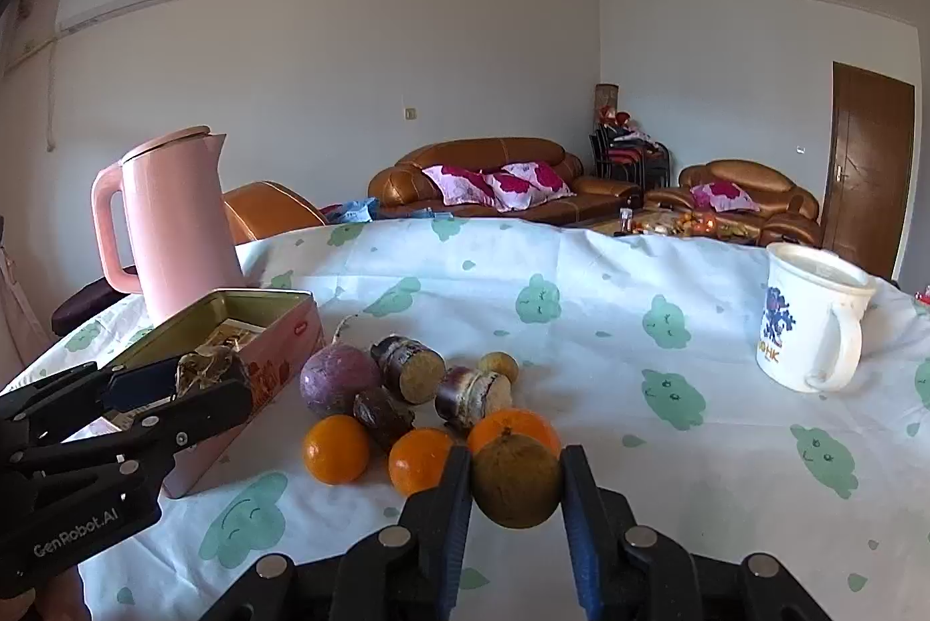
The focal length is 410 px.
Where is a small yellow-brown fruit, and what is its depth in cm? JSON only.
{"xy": [516, 481], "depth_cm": 10.6}
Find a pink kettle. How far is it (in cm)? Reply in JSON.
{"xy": [171, 240], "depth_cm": 31.8}
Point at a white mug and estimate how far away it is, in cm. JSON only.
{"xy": [817, 297], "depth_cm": 22.6}
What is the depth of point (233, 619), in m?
0.05
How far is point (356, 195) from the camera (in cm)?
253.2
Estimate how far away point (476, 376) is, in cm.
23.1
